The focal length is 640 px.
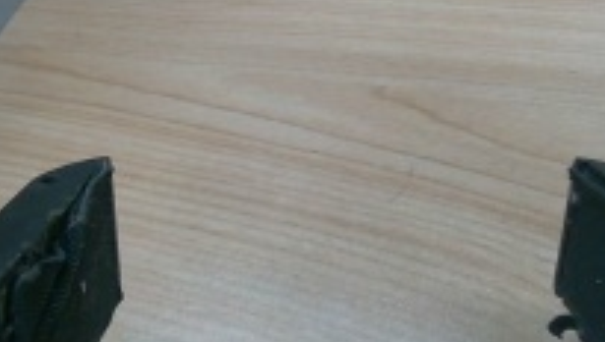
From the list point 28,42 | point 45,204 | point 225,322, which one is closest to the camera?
point 45,204

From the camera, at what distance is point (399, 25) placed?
0.171m

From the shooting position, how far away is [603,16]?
0.165 m

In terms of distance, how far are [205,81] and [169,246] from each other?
0.048m

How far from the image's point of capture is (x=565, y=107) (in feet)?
0.495

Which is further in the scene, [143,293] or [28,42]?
[28,42]

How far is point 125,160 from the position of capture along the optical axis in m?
0.155

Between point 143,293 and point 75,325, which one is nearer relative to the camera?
point 75,325

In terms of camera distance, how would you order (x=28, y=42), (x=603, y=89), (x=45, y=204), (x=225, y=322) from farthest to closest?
(x=28, y=42), (x=603, y=89), (x=225, y=322), (x=45, y=204)

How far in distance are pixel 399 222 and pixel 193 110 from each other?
0.197 feet

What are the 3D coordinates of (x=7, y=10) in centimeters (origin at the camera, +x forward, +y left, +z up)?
(19.0, 8.9, 4.9)

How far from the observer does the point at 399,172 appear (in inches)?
5.73

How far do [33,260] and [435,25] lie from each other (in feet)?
0.423

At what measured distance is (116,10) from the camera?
18.7cm

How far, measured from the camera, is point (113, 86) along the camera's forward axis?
0.170m

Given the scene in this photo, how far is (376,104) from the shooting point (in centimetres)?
15.7

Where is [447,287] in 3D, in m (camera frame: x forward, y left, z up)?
(0.129, -0.029, -0.023)

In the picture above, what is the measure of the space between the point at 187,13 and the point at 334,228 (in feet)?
0.273

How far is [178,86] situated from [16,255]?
105 mm

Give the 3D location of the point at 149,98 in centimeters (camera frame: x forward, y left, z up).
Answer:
(16.6, 4.0, 1.9)

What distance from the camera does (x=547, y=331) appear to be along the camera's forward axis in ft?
0.401

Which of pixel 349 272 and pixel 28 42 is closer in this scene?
pixel 349 272
